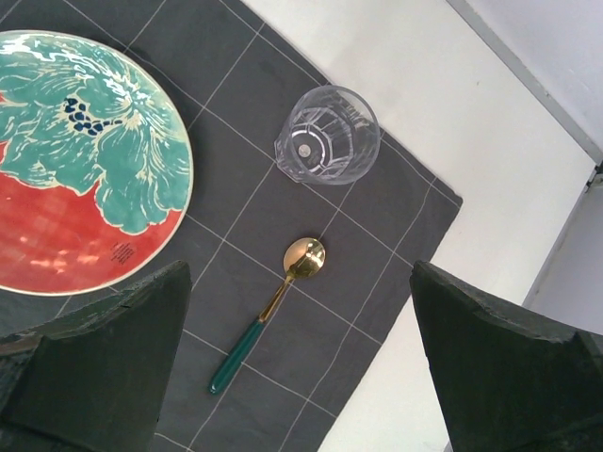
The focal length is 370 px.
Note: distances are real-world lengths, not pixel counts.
How far is the point at (525, 436) to the point at (445, 240)?
Somewhere around 15.8 in.
the point at (468, 214) or the point at (154, 436) nearer to camera
Pretty sure it's the point at (154, 436).
is the point at (80, 341) nearer to camera compared to the point at (445, 240)
yes
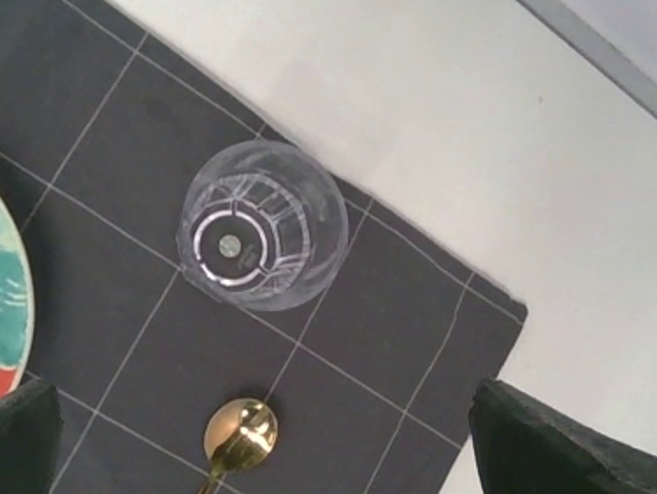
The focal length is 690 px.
How far is the point at (378, 51) to the point at (585, 227)?
Somewhere around 7.8 in.
the point at (341, 493) or the point at (633, 405) nearer to camera
Pretty sure it's the point at (341, 493).
is the point at (378, 51) nearer to camera compared to the point at (296, 264)
no
